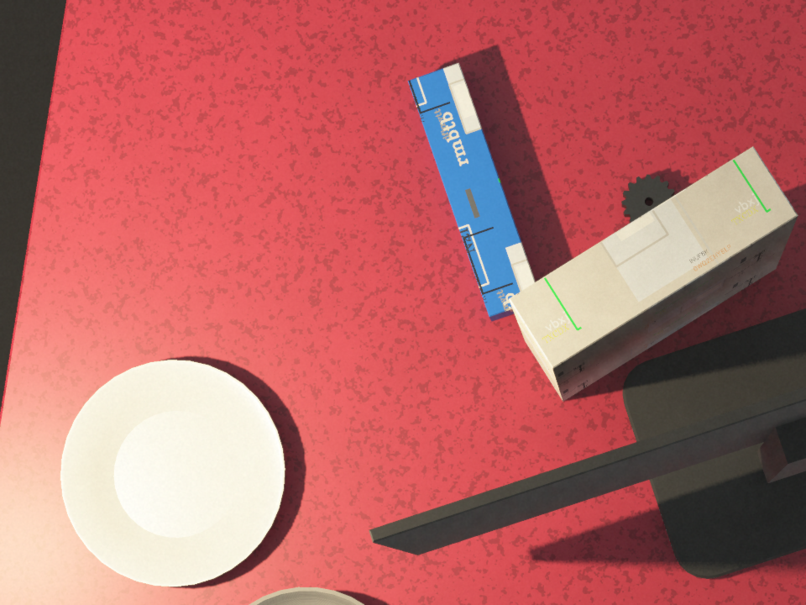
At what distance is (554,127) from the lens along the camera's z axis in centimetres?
212.8

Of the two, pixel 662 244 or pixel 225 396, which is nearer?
pixel 662 244

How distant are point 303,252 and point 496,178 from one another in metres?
0.162

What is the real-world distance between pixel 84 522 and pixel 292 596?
6.65 inches

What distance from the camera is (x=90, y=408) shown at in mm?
2111

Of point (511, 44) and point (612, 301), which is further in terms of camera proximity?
point (511, 44)

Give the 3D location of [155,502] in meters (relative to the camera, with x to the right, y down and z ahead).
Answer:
(-0.188, 0.152, 2.117)

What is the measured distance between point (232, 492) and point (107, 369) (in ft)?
0.447

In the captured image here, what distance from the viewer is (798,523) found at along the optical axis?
81.50 inches

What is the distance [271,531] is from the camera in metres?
2.111

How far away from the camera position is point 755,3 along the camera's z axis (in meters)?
2.126

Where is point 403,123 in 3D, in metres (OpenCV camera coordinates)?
(0.000, -0.137, 2.138)

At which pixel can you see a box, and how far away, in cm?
(473, 187), 209.2 cm

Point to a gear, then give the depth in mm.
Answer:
[644,194], 2101 mm

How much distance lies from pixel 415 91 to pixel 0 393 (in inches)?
32.34

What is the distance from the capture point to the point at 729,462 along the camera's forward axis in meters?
2.079

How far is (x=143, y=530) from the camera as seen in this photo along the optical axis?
6.938ft

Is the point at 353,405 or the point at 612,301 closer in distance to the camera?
the point at 612,301

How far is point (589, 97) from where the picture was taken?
6.983 ft
